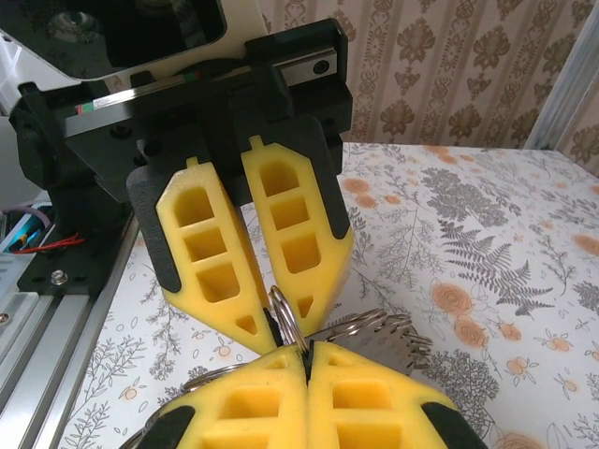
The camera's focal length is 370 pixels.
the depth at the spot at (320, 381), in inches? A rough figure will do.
3

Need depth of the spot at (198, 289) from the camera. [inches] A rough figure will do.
4

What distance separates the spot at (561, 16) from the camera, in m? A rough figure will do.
0.62

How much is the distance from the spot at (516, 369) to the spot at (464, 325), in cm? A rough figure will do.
5

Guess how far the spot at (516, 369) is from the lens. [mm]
303

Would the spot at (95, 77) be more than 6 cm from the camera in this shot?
yes

